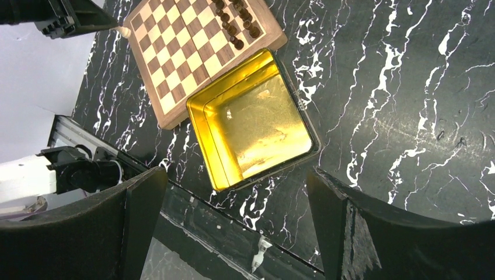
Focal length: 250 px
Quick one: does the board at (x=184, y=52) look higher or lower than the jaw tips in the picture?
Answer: The board at (x=184, y=52) is higher in the picture.
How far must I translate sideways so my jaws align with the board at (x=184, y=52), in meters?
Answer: About 0.107 m left.
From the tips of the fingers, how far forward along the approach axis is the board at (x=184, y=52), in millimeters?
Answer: 357 mm from the fingertips.
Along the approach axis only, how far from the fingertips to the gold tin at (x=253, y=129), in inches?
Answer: 8.2 in along the approach axis.
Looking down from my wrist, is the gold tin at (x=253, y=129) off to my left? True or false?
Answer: false
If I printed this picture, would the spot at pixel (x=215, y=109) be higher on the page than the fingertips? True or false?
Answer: True.
